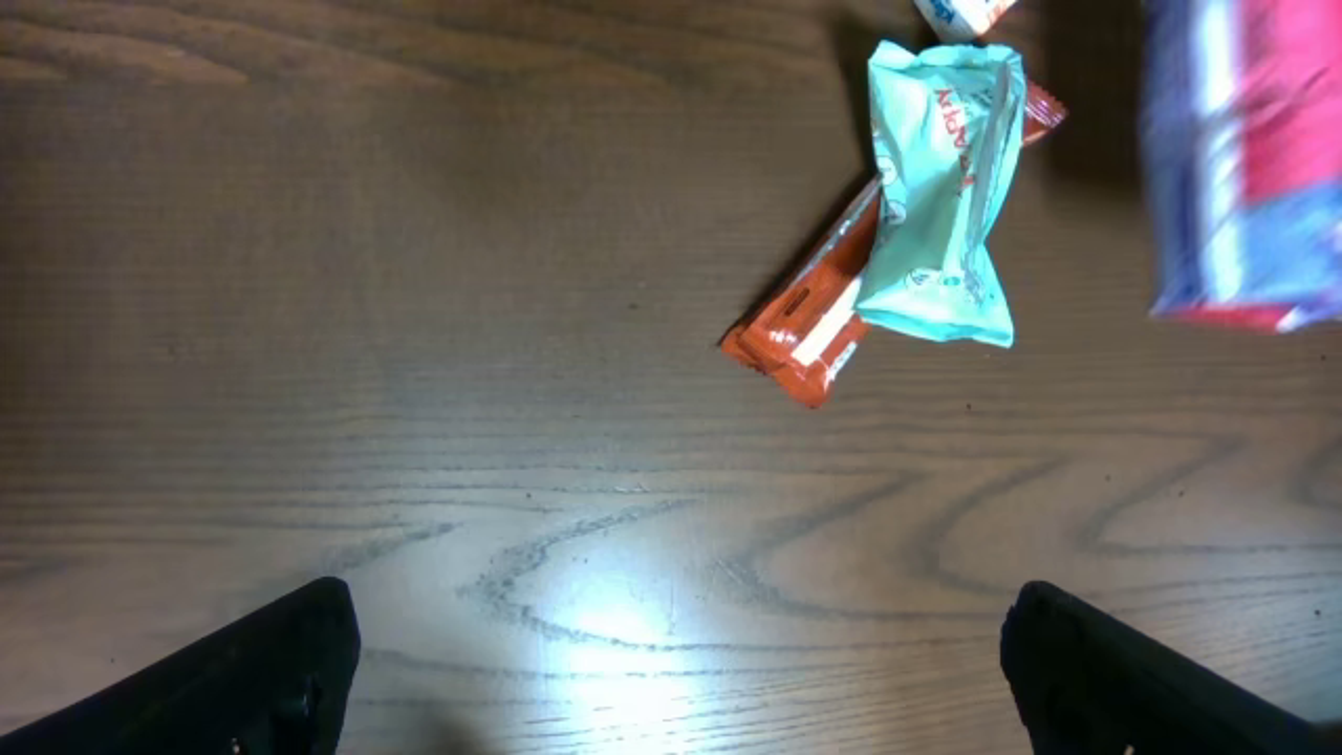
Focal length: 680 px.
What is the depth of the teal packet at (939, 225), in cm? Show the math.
True size ≈ 12.1 cm
Endpoints: (934, 339), (948, 46)
Size in the image = sqrt((948 - 934)^2 + (339 - 46)^2) = 293 px
Depth = focal length * true size / size in the image = 680 * 12.1 / 293 = 28.1 cm
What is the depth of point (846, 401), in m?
0.32
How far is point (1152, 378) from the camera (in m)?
0.35
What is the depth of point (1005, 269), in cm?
32.9
